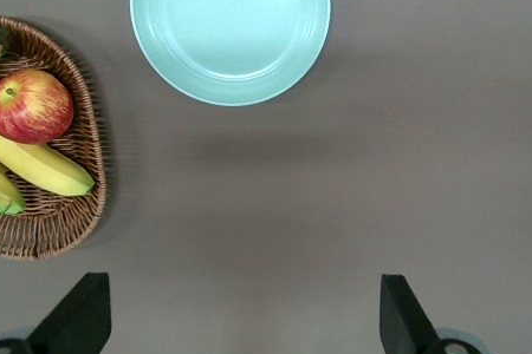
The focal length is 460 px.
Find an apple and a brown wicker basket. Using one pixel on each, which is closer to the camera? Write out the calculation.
Apple: pixel (28, 105), depth: about 43.6 cm
Brown wicker basket: pixel (54, 223), depth: about 53.9 cm
Compare the depths: 43.6 < 53.9
Closer: apple
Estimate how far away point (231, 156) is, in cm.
52.7
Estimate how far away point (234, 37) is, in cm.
48.1
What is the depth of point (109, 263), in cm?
57.0
